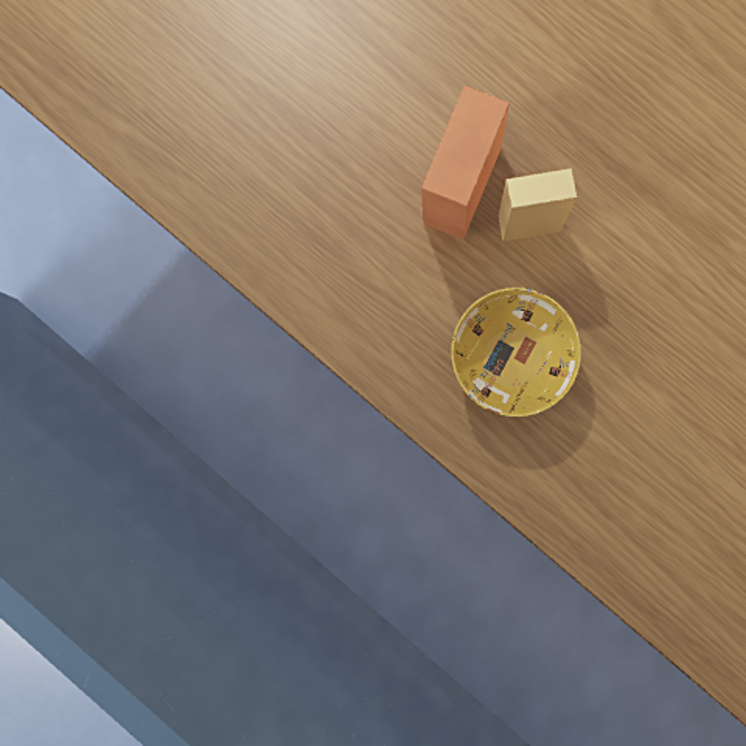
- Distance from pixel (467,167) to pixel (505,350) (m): 0.212
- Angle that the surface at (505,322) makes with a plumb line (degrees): 50
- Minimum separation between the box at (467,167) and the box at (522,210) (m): 0.024
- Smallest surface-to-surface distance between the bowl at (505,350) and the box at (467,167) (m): 0.073
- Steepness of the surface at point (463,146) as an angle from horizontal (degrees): 0
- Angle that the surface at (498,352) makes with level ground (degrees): 0
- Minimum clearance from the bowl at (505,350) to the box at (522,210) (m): 0.062
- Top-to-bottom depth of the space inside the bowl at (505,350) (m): 0.059
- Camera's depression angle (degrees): 83
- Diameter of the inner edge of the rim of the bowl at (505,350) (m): 0.125
